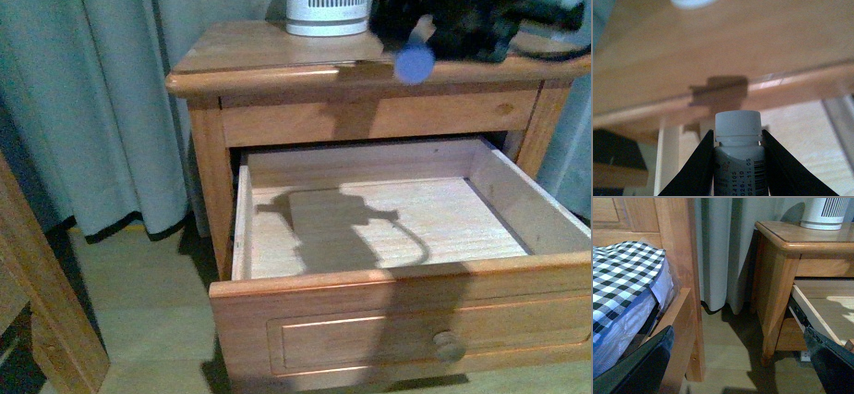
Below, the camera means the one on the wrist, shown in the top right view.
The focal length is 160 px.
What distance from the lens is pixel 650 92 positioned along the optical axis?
0.205m

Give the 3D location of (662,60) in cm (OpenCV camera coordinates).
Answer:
(-8.7, -5.7, 23.1)

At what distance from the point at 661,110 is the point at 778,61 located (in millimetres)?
148

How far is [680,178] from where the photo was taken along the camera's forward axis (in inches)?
2.47

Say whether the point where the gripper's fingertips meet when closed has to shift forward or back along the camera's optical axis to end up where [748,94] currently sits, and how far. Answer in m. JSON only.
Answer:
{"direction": "forward", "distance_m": 0.084}

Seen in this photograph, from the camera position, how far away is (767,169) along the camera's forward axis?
0.087 meters

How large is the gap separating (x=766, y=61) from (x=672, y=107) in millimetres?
122

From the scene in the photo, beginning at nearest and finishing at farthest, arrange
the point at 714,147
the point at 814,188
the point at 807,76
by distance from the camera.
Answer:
1. the point at 814,188
2. the point at 714,147
3. the point at 807,76

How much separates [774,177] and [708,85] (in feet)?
0.428

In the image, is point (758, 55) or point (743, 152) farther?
point (758, 55)

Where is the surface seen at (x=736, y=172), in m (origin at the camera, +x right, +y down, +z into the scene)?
(0.006, 0.034, 0.075)

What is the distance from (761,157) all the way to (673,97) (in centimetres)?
14.0

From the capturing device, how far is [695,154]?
76 millimetres

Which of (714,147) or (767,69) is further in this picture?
(767,69)

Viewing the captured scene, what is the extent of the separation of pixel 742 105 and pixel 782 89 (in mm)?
53

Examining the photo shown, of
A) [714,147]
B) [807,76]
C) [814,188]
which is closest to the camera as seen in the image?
[814,188]

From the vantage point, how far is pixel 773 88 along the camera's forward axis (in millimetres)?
175

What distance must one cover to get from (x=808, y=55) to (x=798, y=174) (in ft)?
0.489

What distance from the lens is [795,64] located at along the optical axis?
0.572ft

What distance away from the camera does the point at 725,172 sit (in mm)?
76

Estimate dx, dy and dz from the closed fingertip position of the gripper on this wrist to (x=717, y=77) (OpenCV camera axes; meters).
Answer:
(-0.015, -0.049, 0.091)

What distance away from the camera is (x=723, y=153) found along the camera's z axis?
7.9 centimetres

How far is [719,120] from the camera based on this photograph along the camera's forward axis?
0.088 metres

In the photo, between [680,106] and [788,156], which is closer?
[788,156]

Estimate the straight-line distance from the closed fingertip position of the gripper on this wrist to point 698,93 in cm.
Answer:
9.9

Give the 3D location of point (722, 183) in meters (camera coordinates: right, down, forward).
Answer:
(-0.001, 0.040, 0.077)

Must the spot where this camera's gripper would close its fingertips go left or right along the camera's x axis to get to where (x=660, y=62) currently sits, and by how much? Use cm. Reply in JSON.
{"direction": "left", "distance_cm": 9.7}
